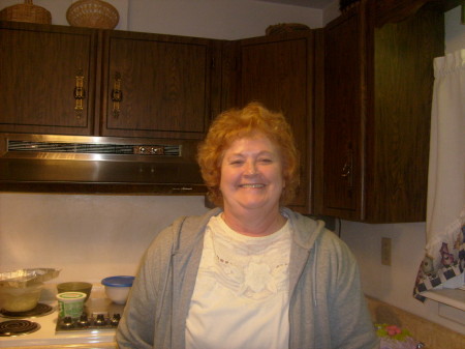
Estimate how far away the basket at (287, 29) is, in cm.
211.0
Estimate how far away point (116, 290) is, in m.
2.125
